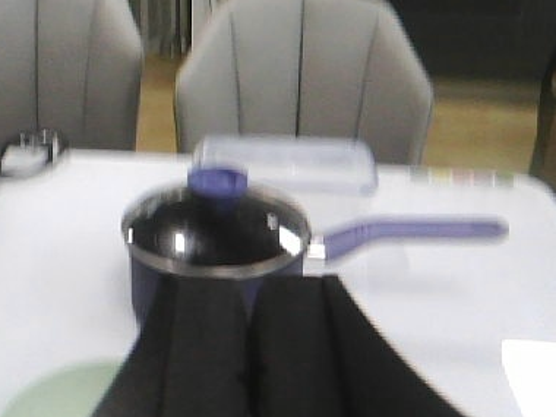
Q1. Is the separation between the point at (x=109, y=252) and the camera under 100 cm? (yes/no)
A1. Yes

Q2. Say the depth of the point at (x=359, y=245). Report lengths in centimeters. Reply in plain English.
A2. In this image, the depth of the point at (x=359, y=245) is roughly 67.7 cm.

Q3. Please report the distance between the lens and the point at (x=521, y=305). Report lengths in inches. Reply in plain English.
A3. Measured from the camera, the point at (x=521, y=305) is 29.4 in away.

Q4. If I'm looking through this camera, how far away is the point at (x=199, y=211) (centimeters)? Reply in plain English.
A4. In this image, the depth of the point at (x=199, y=211) is roughly 66.1 cm.

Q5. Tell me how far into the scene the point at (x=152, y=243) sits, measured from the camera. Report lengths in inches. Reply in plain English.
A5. The point at (x=152, y=243) has a depth from the camera of 24.8 in.

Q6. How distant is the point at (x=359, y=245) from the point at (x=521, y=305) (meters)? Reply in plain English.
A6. Straight-line distance, the point at (x=521, y=305) to the point at (x=359, y=245): 0.190 m.

